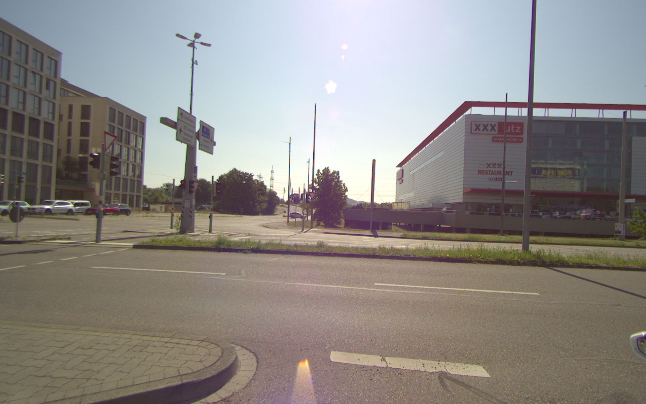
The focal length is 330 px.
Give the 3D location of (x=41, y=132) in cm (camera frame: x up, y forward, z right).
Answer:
(1143, 5488, -4710)

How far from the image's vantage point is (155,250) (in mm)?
9912

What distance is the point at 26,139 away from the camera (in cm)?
5231

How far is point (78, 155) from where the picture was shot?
230 feet

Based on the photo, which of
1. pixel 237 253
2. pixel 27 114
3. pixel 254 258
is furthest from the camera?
pixel 27 114

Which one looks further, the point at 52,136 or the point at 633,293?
the point at 52,136

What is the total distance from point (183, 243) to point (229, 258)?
2815mm

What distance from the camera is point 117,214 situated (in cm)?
3754

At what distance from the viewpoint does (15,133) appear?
50578 millimetres

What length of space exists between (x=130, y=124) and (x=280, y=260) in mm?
84970

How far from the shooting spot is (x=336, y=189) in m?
46.4

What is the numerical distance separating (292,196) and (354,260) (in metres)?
25.8

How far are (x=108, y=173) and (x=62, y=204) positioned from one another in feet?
93.0

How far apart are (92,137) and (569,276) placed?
8407 centimetres

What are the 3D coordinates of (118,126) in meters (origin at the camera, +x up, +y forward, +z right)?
(16.90, 74.26, -46.30)

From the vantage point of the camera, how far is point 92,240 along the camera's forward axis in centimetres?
1268

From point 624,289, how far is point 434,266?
3.74 metres

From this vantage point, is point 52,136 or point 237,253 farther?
point 52,136

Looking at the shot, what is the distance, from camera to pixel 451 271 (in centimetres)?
811

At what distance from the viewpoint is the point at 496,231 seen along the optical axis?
2759cm

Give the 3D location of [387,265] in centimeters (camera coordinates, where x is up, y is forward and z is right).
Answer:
(-150, 850, 158)

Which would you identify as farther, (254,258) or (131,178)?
(131,178)

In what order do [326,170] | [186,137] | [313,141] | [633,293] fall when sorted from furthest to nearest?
[326,170], [313,141], [186,137], [633,293]
